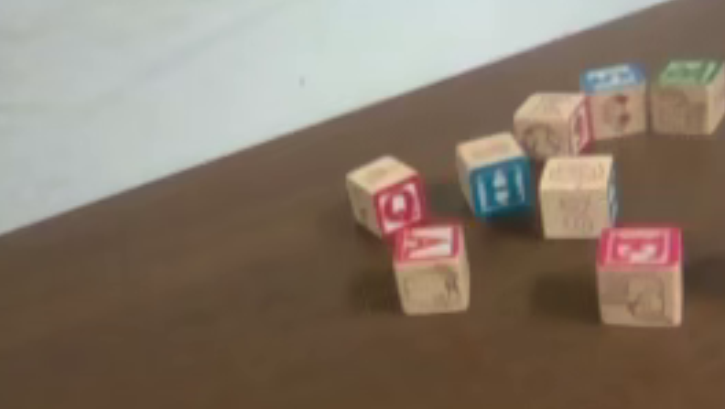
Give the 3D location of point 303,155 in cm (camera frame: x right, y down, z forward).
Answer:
(-4.1, -3.3, 60.8)

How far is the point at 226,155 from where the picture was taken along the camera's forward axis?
635mm

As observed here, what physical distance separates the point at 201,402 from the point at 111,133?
258 millimetres

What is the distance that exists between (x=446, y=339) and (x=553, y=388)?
0.186ft

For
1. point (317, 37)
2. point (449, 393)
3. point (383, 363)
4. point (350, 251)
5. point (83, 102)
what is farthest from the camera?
point (317, 37)

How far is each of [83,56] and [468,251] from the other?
0.282 meters

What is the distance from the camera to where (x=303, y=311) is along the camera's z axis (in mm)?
455

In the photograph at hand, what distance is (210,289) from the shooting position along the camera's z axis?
19.23 inches

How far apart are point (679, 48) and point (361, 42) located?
0.672 feet

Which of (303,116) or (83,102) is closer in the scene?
(83,102)

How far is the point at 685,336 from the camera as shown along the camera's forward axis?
15.41 inches

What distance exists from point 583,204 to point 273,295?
159 mm

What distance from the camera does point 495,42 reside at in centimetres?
67.1

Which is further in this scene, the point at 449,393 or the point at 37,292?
the point at 37,292

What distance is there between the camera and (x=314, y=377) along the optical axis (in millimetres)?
410

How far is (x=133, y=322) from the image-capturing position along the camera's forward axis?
1.562 ft

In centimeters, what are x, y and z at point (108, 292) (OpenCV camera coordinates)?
(-14.9, 5.1, 50.6)

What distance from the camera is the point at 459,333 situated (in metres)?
0.418

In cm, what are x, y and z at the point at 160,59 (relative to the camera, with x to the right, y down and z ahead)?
(-13.5, -9.8, 58.9)

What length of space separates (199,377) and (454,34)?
0.338 meters

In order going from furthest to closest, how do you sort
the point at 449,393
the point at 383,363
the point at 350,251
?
the point at 350,251 > the point at 383,363 > the point at 449,393

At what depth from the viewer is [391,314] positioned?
44.2 cm

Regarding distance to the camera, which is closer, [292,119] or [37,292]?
[37,292]
